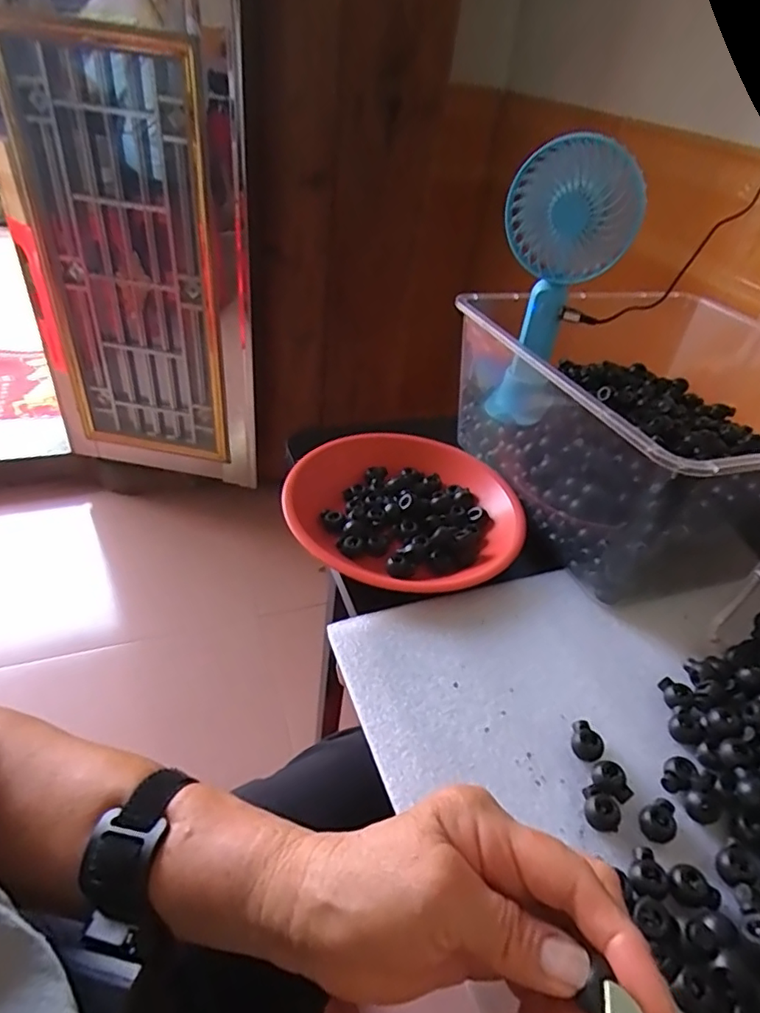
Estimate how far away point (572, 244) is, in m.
0.465
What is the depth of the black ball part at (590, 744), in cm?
33.3
